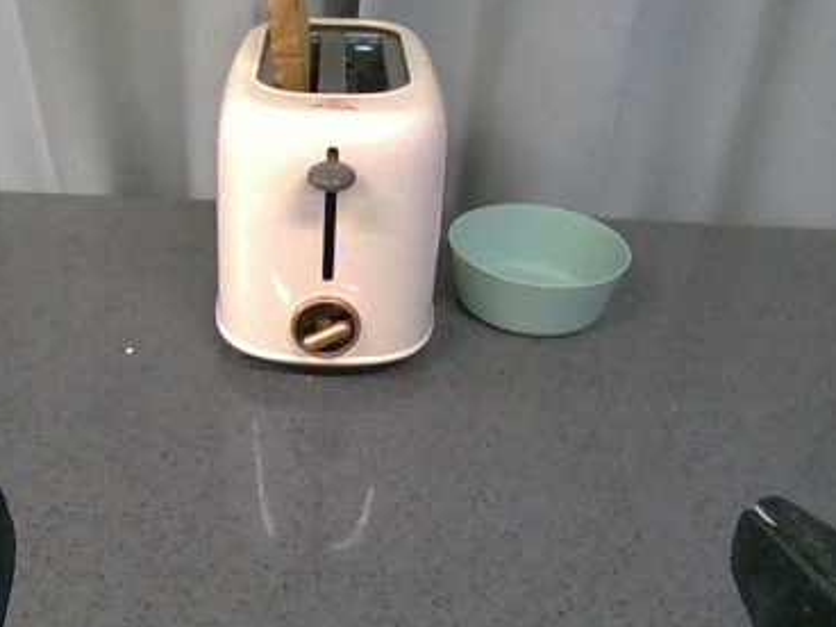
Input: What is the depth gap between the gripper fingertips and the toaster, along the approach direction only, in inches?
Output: ~13.8 in
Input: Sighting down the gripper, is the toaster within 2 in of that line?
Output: No
